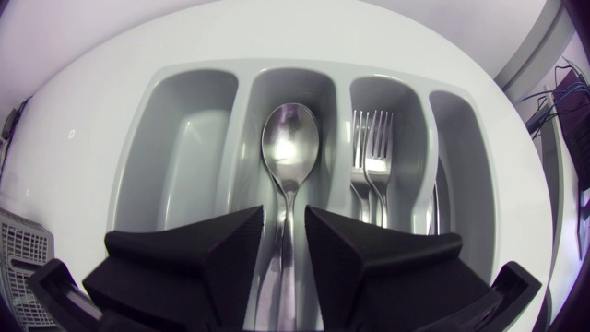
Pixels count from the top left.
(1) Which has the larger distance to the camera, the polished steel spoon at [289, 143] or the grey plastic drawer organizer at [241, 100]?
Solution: polished steel spoon
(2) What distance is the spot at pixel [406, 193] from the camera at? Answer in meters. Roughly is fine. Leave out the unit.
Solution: 0.14
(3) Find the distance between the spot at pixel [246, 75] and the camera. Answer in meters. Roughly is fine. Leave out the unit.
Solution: 0.13
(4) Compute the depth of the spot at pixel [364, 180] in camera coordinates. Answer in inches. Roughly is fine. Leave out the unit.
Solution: 6
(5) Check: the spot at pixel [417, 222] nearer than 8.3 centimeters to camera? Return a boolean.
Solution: False
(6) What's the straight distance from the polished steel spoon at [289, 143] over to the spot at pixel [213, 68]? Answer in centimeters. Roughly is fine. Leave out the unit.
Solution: 8
